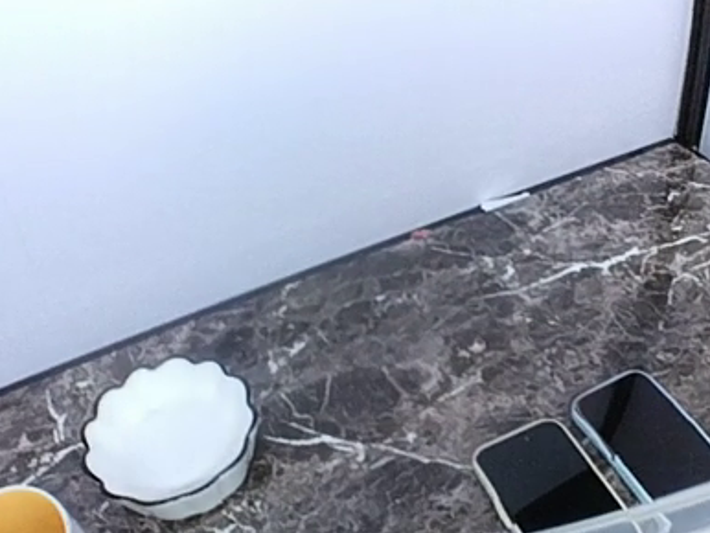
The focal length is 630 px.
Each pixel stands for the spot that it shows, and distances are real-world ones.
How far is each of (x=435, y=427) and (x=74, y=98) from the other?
396 millimetres

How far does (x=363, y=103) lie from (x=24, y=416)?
1.444ft

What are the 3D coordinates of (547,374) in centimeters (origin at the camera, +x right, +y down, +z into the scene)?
(15.8, 8.9, 50.0)

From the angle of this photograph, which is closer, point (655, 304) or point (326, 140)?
point (655, 304)

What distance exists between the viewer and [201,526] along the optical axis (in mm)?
424

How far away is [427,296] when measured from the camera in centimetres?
59.4

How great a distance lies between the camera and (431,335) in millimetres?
552

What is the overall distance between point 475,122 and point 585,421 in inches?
14.06

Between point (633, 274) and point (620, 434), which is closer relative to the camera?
point (620, 434)

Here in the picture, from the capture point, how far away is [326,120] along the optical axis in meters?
0.593

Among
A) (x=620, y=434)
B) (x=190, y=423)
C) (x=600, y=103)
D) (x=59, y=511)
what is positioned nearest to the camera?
(x=59, y=511)

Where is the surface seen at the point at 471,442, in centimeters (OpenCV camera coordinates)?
(8.7, 13.2, 45.8)

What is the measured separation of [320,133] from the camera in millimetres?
598

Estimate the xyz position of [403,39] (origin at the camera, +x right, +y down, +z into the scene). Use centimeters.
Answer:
(4.5, -21.8, 58.0)

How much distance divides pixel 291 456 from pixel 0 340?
0.322 m

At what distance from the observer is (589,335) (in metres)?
0.526

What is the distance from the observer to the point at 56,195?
0.513 m

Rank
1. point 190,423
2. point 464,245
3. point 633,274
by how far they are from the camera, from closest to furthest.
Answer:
1. point 190,423
2. point 633,274
3. point 464,245

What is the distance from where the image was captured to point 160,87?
0.508m

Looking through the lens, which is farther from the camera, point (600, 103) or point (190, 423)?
point (600, 103)

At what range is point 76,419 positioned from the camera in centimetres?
51.5

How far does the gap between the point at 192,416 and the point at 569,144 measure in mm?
545

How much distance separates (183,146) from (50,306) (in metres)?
0.202
